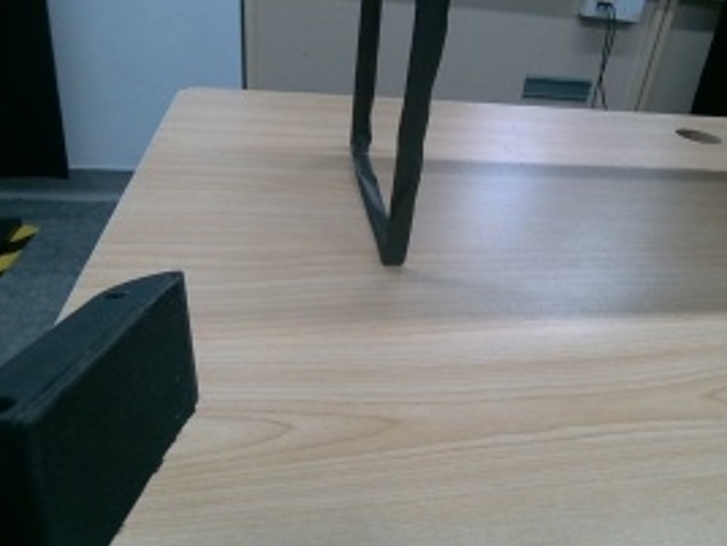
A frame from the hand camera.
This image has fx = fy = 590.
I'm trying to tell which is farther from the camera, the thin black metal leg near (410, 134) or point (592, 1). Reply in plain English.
Given the thin black metal leg near (410, 134) and point (592, 1), the farther one from the lens is point (592, 1).
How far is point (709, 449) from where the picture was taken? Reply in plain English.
Point (709, 449) sits 0.23 m from the camera.
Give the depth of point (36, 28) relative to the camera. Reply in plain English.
Along the camera's viewing axis, point (36, 28) is 1.42 m out.
